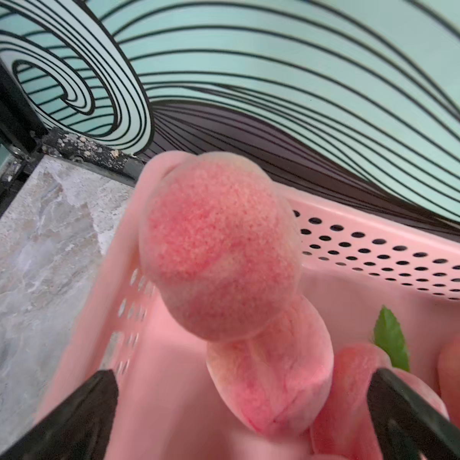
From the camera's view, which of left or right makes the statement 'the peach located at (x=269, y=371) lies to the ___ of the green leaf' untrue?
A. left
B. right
B

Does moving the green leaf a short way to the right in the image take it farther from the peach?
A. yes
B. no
A

